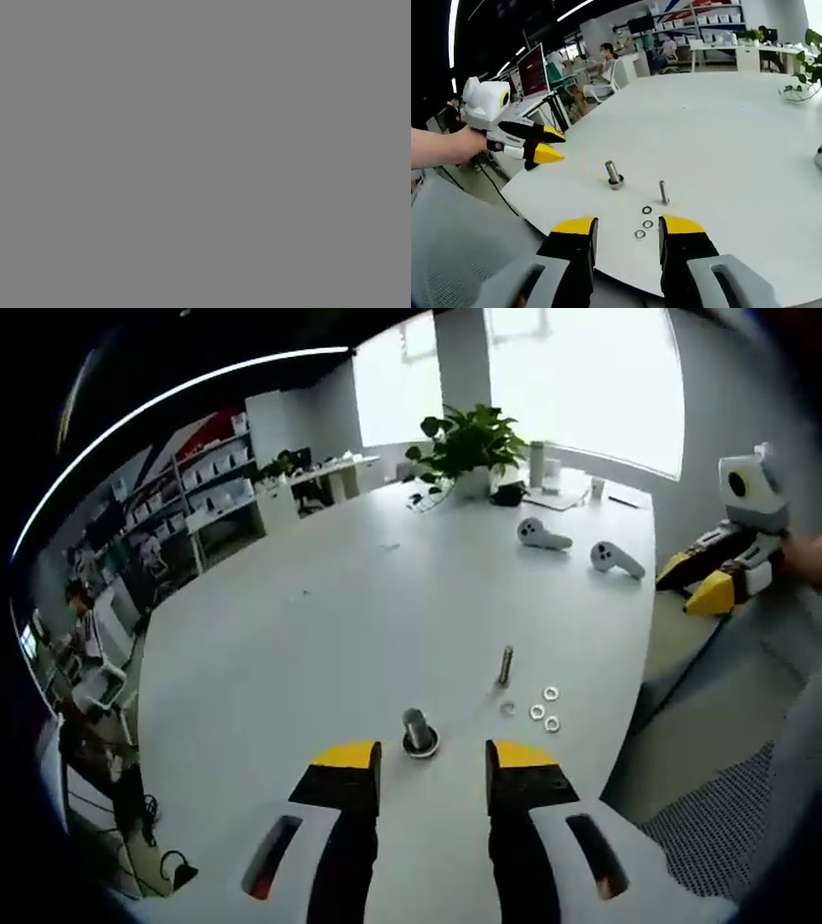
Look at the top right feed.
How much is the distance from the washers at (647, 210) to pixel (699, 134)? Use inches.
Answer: 11.0 in
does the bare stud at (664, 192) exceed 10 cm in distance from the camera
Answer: Yes
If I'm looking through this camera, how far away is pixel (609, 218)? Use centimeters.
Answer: 32.7 cm
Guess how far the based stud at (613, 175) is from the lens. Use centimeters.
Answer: 37.0 cm
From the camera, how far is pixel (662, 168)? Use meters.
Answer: 0.396 m
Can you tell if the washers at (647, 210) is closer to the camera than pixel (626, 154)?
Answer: Yes
